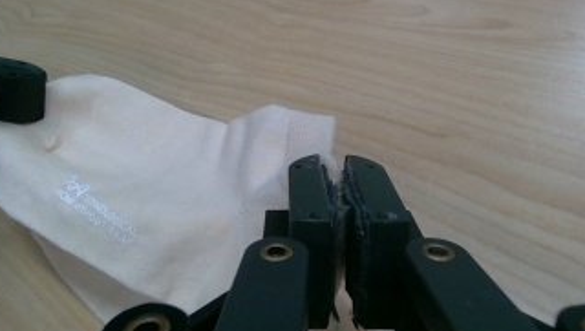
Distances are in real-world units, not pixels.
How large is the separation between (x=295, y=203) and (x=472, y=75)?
17.1 centimetres

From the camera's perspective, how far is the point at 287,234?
0.083 meters

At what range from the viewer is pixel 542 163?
173 millimetres

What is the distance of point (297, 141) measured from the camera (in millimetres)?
124

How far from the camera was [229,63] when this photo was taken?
0.864 ft

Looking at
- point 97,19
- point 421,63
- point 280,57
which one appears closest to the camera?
point 421,63

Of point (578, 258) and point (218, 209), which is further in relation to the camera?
point (578, 258)

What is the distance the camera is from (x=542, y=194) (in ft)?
0.542

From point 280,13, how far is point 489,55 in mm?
143

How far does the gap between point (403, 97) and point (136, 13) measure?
0.238 m

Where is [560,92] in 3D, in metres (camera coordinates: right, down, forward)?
(0.133, -0.036, 0.194)

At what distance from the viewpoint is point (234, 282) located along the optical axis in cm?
6.3

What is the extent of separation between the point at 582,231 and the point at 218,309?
0.504ft

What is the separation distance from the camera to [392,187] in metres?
0.090

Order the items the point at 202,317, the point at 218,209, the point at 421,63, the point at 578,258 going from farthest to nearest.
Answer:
the point at 421,63, the point at 578,258, the point at 218,209, the point at 202,317

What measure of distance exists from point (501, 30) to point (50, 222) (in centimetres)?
24.7

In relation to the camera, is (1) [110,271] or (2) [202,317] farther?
(1) [110,271]

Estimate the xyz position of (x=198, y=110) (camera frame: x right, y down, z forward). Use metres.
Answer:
(-0.057, -0.033, 0.242)

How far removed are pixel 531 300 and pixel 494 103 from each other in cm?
10.0

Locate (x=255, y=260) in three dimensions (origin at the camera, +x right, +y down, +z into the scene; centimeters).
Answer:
(-0.6, 1.6, 6.9)

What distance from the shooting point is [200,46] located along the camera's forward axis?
0.282 m

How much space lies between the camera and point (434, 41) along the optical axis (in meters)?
0.235
